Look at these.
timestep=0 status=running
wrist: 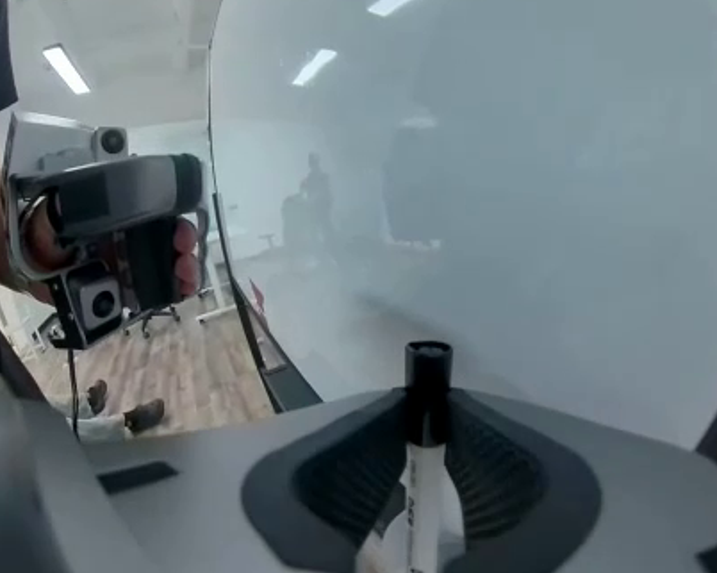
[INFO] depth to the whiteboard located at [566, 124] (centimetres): 5.8
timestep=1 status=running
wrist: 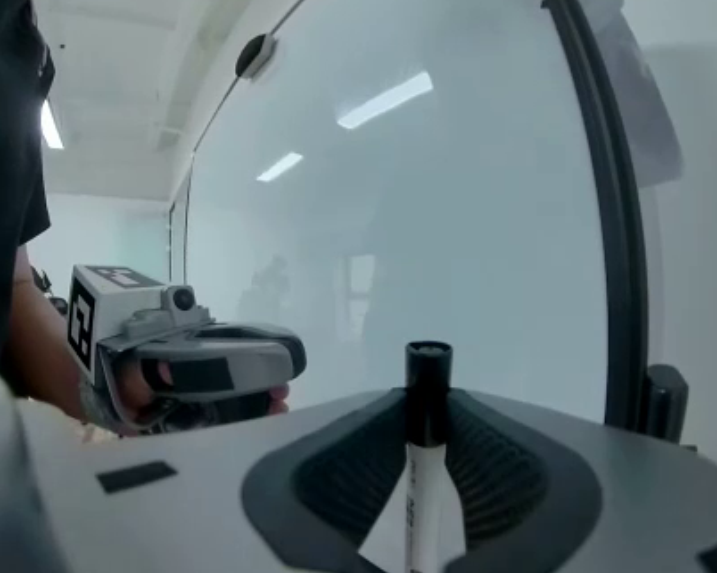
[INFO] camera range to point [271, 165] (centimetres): 37.9
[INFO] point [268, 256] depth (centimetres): 38.4
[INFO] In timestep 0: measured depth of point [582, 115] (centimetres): 5.3
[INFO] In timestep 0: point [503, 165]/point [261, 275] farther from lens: point [261, 275]
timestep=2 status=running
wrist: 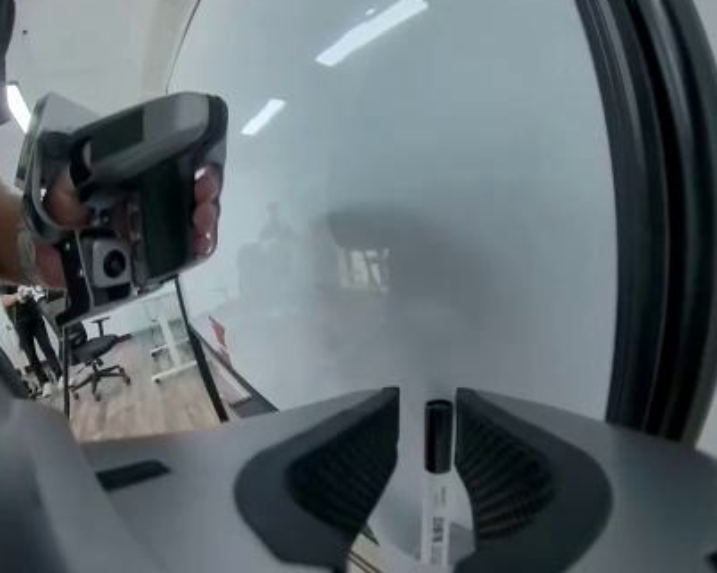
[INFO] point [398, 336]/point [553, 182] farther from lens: point [398, 336]
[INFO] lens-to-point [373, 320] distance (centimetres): 18.5
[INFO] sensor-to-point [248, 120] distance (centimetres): 26.7
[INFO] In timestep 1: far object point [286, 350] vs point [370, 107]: point [370, 107]
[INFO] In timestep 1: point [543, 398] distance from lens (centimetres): 13.2
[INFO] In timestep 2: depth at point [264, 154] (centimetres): 25.0
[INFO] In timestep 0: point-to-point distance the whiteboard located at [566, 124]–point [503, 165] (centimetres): 2.7
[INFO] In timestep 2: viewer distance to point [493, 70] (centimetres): 8.7
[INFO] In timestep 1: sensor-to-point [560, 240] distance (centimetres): 12.0
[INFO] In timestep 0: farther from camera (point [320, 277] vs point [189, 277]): point [320, 277]
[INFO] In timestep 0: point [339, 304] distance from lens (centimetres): 23.3
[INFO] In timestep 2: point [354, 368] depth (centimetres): 21.6
